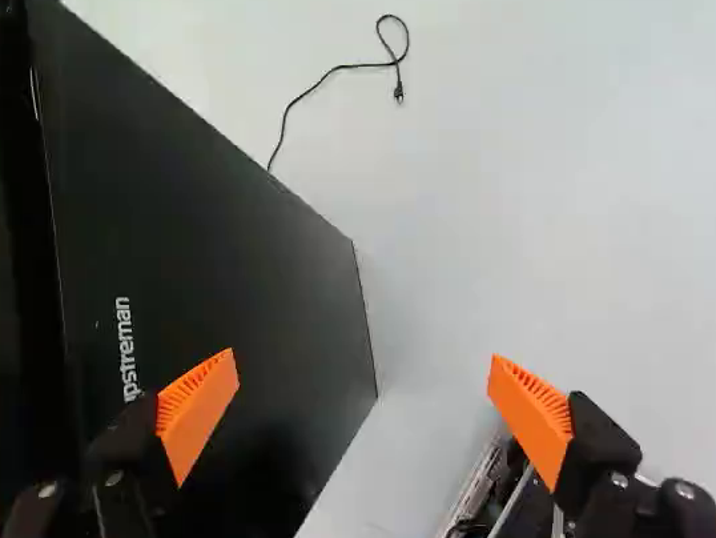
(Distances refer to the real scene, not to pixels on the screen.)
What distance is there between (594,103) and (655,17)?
294 millimetres

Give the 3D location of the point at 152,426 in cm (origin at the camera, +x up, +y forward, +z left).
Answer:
(-6.1, 12.0, 7.9)

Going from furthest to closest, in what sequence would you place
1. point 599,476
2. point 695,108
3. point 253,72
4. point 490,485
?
point 253,72 → point 695,108 → point 490,485 → point 599,476

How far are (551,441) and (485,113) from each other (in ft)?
3.309

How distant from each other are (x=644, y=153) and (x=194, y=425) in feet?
3.741

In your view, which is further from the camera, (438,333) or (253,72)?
(253,72)

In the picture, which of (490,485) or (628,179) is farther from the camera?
(628,179)

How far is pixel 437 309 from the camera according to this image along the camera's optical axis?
2.876 feet

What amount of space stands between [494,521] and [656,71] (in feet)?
4.024

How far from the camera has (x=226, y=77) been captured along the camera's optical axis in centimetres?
115.4

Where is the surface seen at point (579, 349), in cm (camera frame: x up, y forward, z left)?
(-20.9, 79.7, -57.6)

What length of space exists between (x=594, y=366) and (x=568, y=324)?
0.123m

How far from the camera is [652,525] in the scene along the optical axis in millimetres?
90

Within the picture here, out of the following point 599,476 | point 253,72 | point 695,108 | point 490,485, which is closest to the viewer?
point 599,476

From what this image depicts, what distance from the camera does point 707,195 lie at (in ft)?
2.569

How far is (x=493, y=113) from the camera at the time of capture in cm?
93.2

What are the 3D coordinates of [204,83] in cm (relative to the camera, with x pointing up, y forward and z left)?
(64.7, 117.3, 53.6)

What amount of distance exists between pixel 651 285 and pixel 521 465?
1.852 feet

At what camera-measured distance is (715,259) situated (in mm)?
760

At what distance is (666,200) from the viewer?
0.803 metres

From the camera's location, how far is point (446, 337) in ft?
2.817

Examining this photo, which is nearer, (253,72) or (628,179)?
(628,179)

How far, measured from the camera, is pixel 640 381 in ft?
2.493
